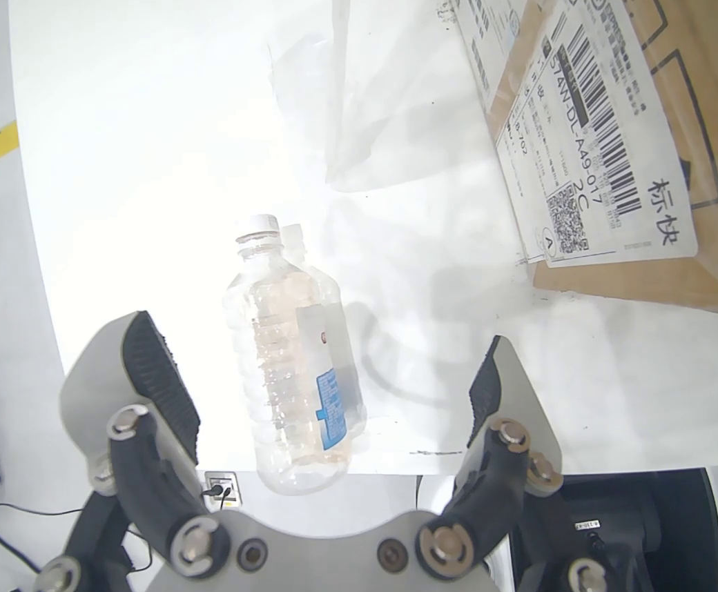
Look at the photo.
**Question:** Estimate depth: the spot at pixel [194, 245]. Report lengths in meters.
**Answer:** 0.241

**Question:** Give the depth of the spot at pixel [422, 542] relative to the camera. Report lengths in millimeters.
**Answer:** 56

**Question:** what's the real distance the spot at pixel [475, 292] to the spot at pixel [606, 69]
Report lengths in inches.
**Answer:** 5.4

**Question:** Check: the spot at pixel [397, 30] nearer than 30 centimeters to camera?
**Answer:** yes

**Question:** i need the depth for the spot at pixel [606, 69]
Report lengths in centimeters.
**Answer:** 8.5

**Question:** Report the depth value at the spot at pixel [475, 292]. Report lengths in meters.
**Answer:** 0.211

